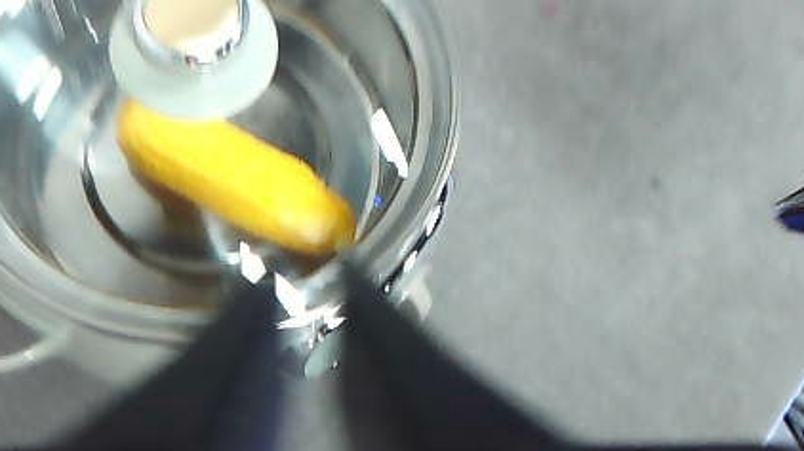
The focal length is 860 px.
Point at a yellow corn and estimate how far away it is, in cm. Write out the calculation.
Location: (235, 177)
Edges: (216, 213), (256, 138)
Apparent span = √((256 − 216)² + (213 − 138)²) = 85 px
Actual span ≈ 4.3 cm
Depth = focal length × actual span / apparent span = 860 × 4.3 / 85 = 43.5 cm
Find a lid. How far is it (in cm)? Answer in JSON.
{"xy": [31, 31], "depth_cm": 42.0}
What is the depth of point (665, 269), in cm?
51.8
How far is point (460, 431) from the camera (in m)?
0.080
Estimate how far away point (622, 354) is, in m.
0.494
